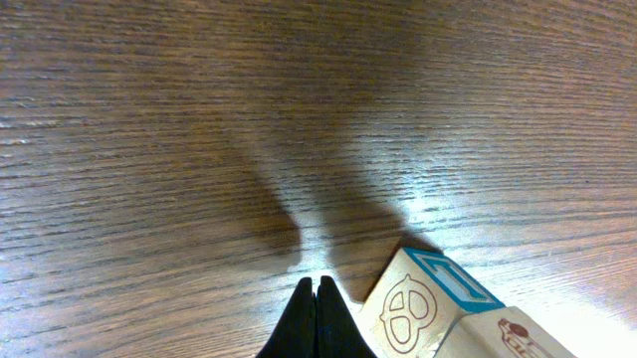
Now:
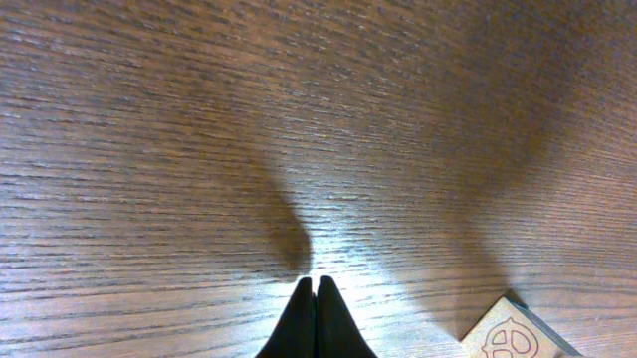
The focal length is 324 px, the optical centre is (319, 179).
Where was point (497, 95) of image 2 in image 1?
out of view
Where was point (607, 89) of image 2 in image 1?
out of view
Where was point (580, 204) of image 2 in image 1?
[471, 105]
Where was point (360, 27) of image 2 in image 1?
out of view
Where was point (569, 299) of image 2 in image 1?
[503, 235]
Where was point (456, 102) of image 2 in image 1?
out of view
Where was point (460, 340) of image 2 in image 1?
[357, 304]
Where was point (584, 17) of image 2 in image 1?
out of view
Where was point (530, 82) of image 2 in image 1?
out of view
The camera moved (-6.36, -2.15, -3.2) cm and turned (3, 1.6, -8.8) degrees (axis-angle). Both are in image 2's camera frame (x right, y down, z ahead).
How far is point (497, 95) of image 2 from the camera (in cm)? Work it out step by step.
Match in image 1: out of view, so can't triangulate
Depth ~ 9.8 cm
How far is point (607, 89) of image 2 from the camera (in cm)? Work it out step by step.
Match in image 1: out of view, so can't triangulate
Depth ~ 11.2 cm
